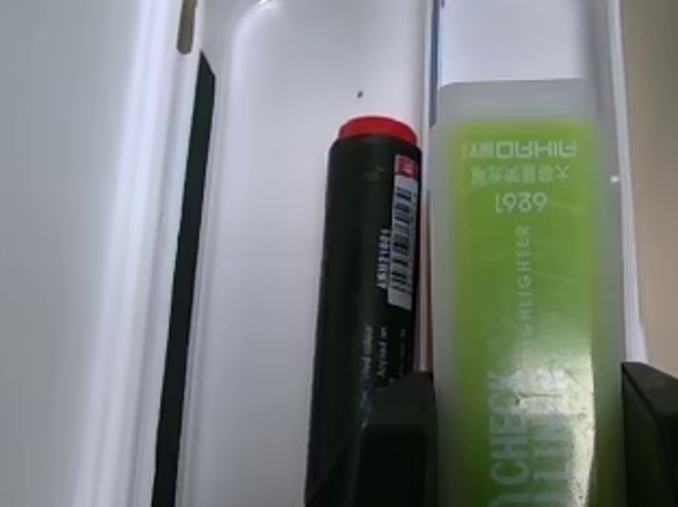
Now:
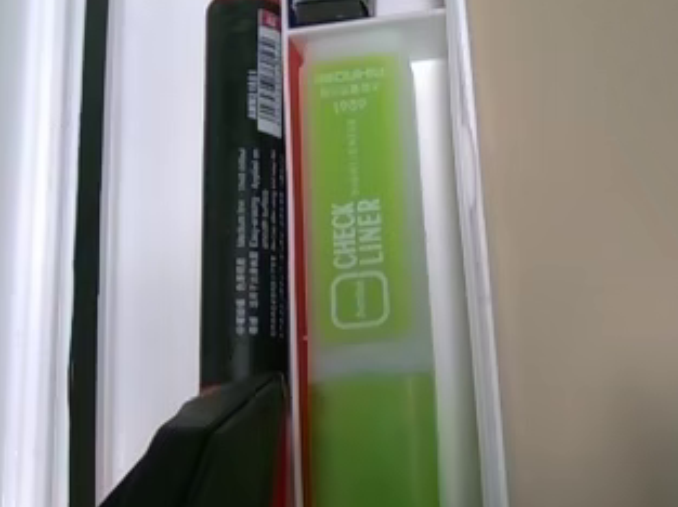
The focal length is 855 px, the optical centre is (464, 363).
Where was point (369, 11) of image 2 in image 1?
hidden
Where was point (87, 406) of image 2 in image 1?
out of view
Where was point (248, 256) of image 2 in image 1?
hidden
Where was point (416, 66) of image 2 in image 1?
hidden
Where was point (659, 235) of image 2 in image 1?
out of view
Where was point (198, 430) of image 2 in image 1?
on the gripper
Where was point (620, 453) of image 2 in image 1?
out of view
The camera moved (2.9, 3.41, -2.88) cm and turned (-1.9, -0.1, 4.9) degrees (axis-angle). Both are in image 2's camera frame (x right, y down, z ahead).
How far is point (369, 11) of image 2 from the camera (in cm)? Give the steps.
In image 1: hidden, so can't triangulate
Depth ≈ 18.9 cm
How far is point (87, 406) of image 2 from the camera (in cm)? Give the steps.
In image 1: out of view, so can't triangulate
Depth ≈ 17.6 cm
